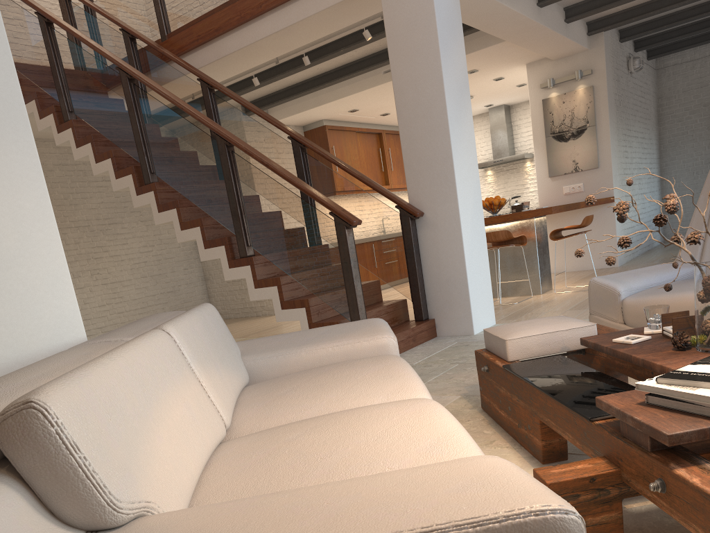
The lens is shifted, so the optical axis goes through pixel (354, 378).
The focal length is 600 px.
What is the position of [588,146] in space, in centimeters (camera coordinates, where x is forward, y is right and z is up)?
(790, 305, 305)

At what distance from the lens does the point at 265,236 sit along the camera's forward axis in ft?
15.6

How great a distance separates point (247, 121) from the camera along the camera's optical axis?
5689mm

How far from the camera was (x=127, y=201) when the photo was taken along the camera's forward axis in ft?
29.3

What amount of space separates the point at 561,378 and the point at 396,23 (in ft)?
12.2

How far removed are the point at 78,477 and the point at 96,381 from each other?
0.25 m

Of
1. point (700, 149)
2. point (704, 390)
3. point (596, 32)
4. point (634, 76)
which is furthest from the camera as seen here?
point (700, 149)

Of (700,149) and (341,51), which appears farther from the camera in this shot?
(700,149)

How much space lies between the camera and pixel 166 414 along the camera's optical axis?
1446mm

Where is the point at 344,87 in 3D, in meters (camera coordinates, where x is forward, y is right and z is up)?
(8.22, -0.15, 3.97)

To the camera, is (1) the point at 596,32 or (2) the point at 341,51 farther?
(1) the point at 596,32

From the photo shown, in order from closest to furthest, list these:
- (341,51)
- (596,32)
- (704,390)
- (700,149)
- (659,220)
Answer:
(704,390)
(659,220)
(341,51)
(596,32)
(700,149)

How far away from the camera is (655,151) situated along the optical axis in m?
10.0

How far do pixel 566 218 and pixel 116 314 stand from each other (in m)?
6.53

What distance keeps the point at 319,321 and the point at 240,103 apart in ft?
7.99

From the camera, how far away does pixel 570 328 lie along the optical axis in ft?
8.46

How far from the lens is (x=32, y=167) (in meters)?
2.14

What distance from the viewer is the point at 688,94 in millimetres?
9895

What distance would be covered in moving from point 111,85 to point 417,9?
273cm

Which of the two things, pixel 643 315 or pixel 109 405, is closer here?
pixel 109 405

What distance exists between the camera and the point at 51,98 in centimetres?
604

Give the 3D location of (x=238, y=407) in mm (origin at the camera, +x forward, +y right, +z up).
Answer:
(2175, -418, -100)

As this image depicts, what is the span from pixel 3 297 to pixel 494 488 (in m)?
1.87
